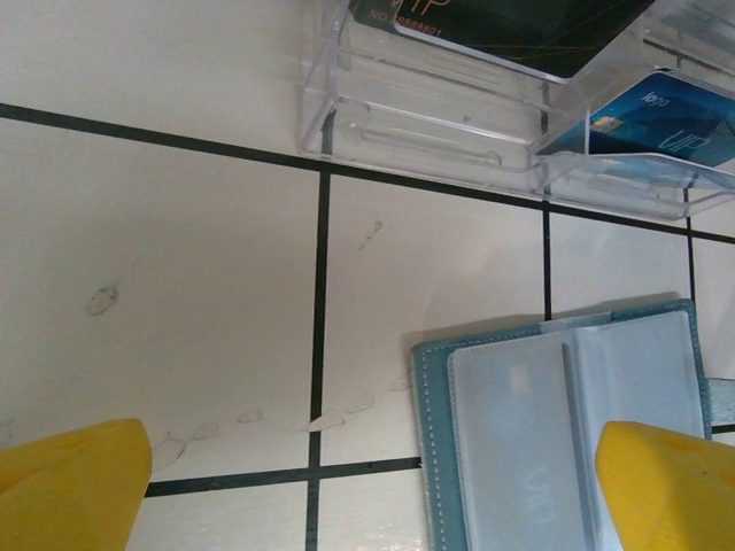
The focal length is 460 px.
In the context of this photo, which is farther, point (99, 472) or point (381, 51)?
point (381, 51)

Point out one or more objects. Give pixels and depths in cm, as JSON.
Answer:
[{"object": "bright blue credit card", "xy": [655, 121], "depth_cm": 16.8}, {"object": "dark card", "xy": [505, 22], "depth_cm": 13.9}]

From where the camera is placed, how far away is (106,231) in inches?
4.93

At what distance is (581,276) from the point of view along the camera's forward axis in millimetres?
198

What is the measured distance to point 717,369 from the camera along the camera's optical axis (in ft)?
0.76

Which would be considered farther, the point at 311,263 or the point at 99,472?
the point at 311,263

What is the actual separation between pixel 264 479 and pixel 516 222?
0.13m

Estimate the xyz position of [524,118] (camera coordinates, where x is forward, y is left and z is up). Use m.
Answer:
(0.192, -0.067, 0.068)

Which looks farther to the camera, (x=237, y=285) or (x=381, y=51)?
(x=381, y=51)

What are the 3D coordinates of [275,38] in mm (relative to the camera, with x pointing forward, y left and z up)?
(151, 30, 80)

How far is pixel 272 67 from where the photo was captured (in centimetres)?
15.0

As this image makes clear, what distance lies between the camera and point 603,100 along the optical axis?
16.0 cm

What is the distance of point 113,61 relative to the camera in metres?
0.13

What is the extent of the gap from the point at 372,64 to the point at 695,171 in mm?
151

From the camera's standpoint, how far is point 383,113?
0.17 m

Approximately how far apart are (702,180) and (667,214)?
0.83 inches

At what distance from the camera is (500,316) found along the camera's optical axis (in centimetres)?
17.8

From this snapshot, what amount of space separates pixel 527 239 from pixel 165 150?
0.14 meters
